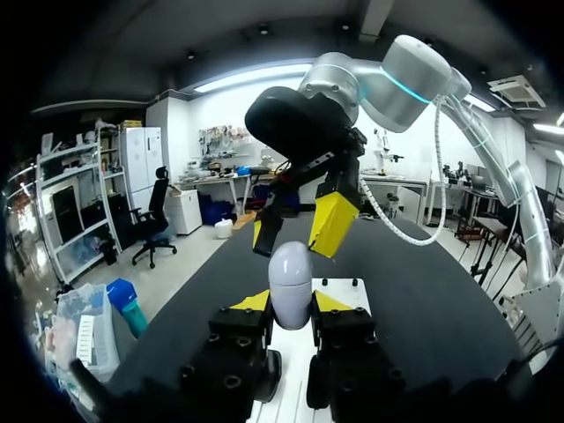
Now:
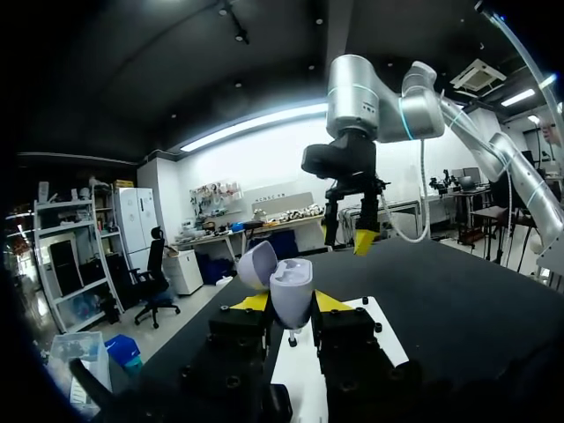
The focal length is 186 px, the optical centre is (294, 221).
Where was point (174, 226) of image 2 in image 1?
[179, 165]
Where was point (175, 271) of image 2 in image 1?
[176, 211]
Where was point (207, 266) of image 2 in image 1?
[208, 207]
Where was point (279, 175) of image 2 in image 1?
hidden
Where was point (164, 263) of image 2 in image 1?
[166, 202]
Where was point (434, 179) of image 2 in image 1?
[447, 166]
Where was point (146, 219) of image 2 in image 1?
[152, 159]
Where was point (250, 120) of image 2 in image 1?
[271, 67]
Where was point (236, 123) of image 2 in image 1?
[255, 69]
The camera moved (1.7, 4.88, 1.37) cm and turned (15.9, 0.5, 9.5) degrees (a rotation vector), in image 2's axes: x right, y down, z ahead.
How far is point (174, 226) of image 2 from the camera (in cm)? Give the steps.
Same point in image 1: (179, 165)
Lens distortion: too large to triangulate
Estimated depth ≈ 307.6 cm
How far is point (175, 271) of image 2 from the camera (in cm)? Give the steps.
Same point in image 1: (176, 211)
Lens distortion: too large to triangulate
Estimated depth ≈ 220.4 cm
